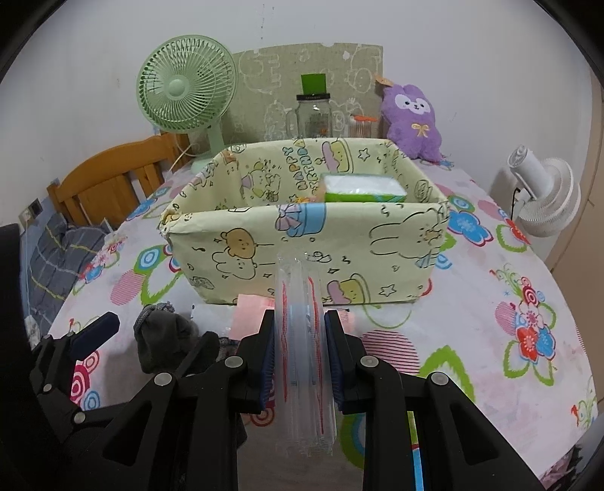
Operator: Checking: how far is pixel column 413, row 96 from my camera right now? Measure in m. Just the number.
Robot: 0.408
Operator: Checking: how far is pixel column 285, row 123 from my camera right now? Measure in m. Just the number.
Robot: 0.547
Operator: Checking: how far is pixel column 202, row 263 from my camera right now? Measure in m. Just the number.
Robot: 0.153
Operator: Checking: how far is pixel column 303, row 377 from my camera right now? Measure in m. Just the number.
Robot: 0.089
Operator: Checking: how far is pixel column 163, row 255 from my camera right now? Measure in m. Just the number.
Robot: 0.266
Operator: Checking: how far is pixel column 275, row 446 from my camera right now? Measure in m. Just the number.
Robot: 0.113
